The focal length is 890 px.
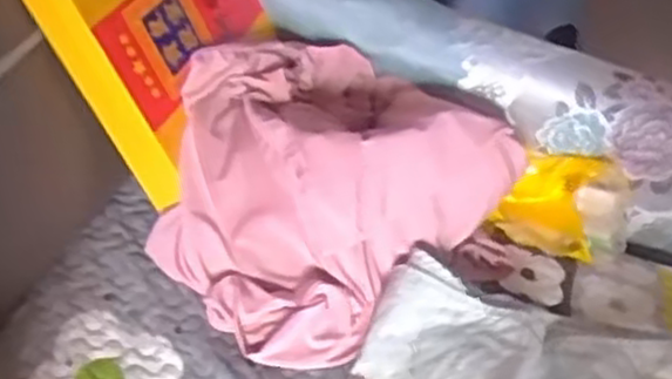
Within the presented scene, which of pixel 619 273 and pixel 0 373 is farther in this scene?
pixel 619 273

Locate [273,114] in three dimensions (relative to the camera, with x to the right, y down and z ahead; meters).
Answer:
(-0.049, -0.059, 0.700)

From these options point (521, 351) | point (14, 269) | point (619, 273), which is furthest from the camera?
point (619, 273)

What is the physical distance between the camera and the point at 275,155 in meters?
0.670

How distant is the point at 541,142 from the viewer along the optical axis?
0.797m

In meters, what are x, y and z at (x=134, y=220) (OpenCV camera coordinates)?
(-0.177, 0.027, 0.778)

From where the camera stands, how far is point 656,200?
778 millimetres

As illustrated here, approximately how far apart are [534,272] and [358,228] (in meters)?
0.172

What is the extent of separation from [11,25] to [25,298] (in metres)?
0.210

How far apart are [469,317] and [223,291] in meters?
0.184

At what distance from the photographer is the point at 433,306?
0.659 metres

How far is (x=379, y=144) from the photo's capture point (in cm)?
66.0

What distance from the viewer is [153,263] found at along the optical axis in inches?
28.65

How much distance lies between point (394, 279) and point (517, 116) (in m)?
0.217

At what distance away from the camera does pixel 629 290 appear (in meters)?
0.746

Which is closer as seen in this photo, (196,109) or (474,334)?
(474,334)

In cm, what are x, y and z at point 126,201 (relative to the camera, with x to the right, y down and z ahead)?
(-18.7, 1.0, 79.1)

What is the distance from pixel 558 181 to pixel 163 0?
37.7 cm

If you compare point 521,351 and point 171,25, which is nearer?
point 521,351

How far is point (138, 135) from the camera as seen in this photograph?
705 mm

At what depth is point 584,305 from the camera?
71.5cm

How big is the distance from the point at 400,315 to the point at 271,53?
0.263 m

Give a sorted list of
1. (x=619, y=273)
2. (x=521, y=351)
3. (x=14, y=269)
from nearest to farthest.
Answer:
(x=521, y=351) < (x=14, y=269) < (x=619, y=273)
